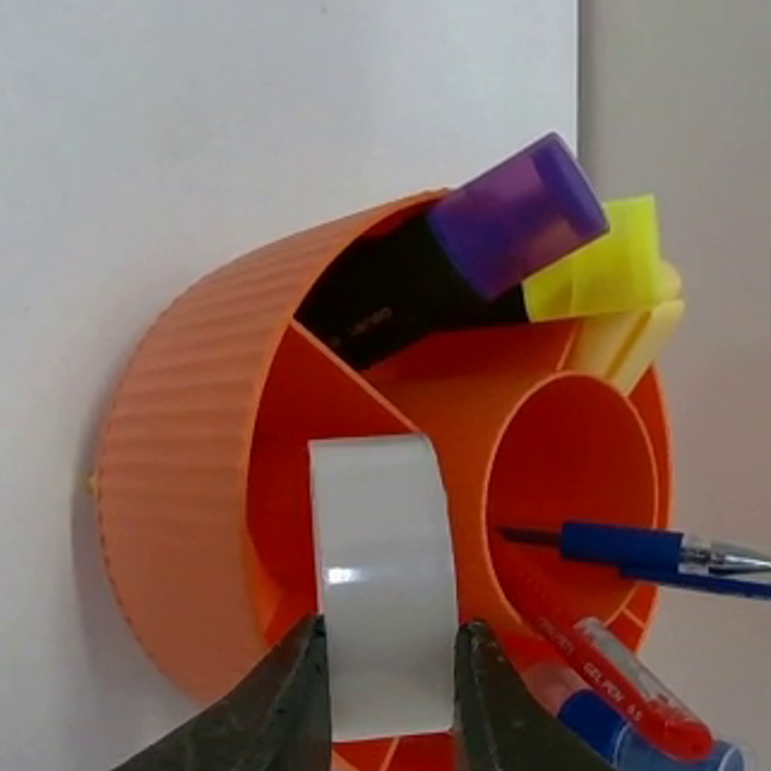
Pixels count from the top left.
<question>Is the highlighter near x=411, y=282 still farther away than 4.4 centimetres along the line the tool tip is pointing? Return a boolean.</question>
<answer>True</answer>
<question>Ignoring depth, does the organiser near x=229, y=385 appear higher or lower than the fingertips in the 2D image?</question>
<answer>Higher</answer>
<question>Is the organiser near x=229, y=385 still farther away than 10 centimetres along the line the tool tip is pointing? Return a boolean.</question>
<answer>False</answer>
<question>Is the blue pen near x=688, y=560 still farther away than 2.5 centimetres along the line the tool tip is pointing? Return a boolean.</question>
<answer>True</answer>
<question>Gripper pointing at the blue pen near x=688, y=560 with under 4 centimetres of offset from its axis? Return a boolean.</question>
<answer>False</answer>
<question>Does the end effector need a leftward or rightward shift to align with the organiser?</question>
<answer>Left</answer>
